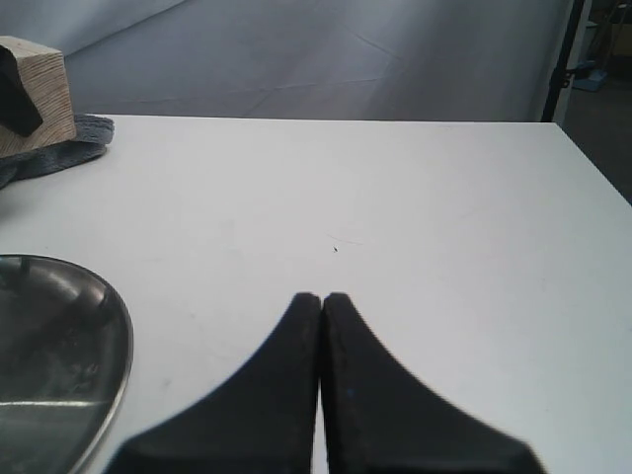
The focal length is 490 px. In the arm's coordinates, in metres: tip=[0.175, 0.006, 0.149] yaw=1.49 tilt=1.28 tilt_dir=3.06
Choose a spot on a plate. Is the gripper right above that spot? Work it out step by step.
Plate: pixel (59, 336)
Going straight down, the gripper lands: below the image
Offset right in the image: about -0.170 m
Offset up in the image: about 0.140 m
Image right, in the arm's axes = (cos(yaw), sin(yaw)) = (cos(1.49), sin(1.49)) = (0.081, 0.997)
Image up, in the arm's axes = (-sin(yaw), cos(yaw)) = (-0.997, 0.081)
Move = offset right * image right + offset up * image up = -0.170 * (0.081, 0.997) + 0.140 * (-0.997, 0.081) = (-0.153, -0.158) m
New position = tip + move = (0.175, 0.006) + (-0.153, -0.158) = (0.022, -0.152) m
Distance to move = sqrt((-0.153)^2 + (-0.158)^2) = 0.220 m
Lined up (within 0.02 m)? 0.220 >= 0.02, so no
